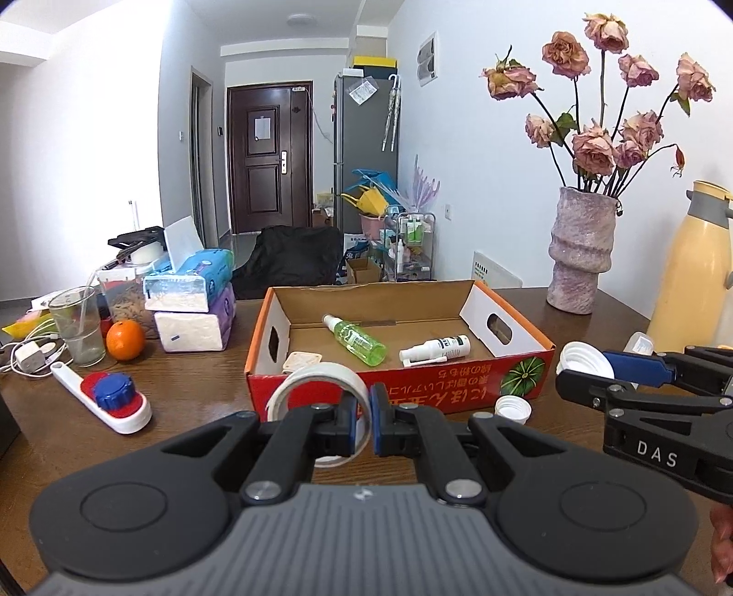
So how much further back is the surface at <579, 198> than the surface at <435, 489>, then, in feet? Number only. 1.5
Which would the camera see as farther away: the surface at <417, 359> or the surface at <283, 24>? surface at <283, 24>
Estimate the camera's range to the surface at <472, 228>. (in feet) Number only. 5.3
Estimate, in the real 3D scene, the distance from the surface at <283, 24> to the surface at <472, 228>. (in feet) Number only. 11.3
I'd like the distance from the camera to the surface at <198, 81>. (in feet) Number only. 9.3
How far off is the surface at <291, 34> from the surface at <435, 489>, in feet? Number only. 15.5
